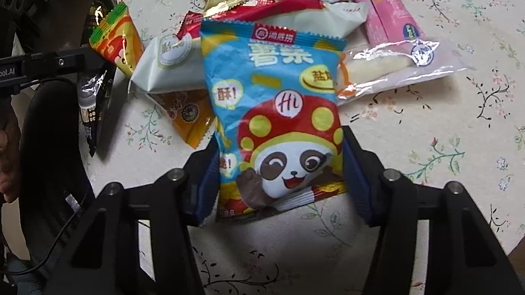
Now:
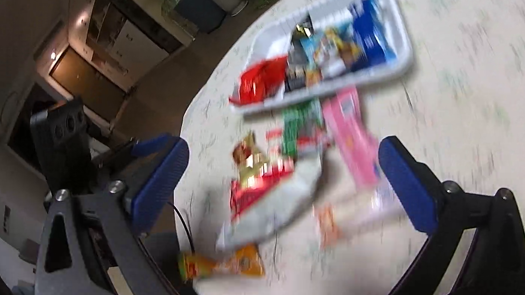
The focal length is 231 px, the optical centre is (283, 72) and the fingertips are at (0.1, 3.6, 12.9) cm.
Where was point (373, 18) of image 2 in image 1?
out of view
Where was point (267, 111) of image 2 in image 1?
out of view
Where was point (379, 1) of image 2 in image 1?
out of view
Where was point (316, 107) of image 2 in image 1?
out of view
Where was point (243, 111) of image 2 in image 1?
out of view
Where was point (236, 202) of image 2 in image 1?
[189, 32]
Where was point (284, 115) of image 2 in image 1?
out of view
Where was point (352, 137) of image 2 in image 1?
out of view
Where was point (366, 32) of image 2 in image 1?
out of view
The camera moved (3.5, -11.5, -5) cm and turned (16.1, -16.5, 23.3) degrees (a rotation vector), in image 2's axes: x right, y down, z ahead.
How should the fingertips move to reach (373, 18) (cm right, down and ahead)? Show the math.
Match in image 1: out of view, so can't triangulate
Estimated depth ≈ 27.0 cm
Right of the camera ≈ 11.5 cm
Down from the camera ≈ -6.8 cm
Offset = (right, down, depth) - fingertips = (11.5, -6.8, 27.0) - (0.1, 3.6, 12.9) = (11.4, -10.4, 14.1) cm
Would closing now pinch that exact spot? no
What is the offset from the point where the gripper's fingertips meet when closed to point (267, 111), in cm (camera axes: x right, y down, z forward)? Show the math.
Match in image 1: out of view, so can't triangulate
Estimated depth ≈ 34.1 cm
Right of the camera = (x - centre x) · depth / focal length = (267 - 283) · 34.1 / 231 = -2.4 cm
Down from the camera = (y - centre y) · depth / focal length = (111 - 72) · 34.1 / 231 = 5.8 cm
Offset = (right, down, depth) - fingertips = (-2.4, 5.8, 34.1) - (0.1, 3.6, 12.9) = (-2.5, 2.2, 21.2) cm
Would closing now pinch that exact spot? no
